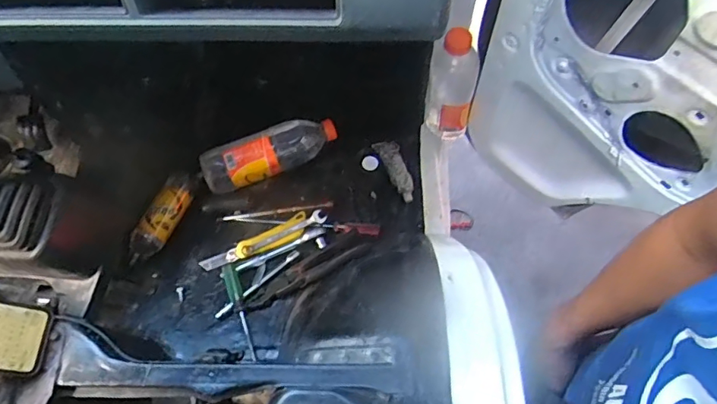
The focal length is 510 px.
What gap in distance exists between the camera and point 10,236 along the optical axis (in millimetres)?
669

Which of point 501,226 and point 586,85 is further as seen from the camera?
point 501,226

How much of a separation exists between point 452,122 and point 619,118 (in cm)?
29.1

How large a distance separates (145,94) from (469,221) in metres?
0.99

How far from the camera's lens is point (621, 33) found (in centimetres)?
61.6

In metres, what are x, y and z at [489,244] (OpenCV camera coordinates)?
(0.380, 0.122, 1.488)

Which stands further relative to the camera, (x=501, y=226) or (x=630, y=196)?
(x=501, y=226)

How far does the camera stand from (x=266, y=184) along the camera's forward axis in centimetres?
95.5

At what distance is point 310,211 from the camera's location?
89.0 centimetres

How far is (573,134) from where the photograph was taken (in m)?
0.72

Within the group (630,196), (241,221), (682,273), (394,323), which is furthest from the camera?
(241,221)

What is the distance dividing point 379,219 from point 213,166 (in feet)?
1.01

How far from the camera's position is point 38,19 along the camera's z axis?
0.41 meters

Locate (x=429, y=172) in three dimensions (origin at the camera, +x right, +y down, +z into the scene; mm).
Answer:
(140, -59, 1009)

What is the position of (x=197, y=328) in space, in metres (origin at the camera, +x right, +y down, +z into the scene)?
(-0.259, 0.203, 0.823)

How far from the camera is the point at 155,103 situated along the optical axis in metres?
0.84

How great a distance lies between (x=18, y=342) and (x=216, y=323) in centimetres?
29.0

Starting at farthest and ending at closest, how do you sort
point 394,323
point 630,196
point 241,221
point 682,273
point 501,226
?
point 501,226, point 241,221, point 630,196, point 394,323, point 682,273

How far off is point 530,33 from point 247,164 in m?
0.50

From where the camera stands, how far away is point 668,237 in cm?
45.4

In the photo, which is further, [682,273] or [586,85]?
[586,85]

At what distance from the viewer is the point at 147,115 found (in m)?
0.85

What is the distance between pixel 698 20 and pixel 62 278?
868 mm
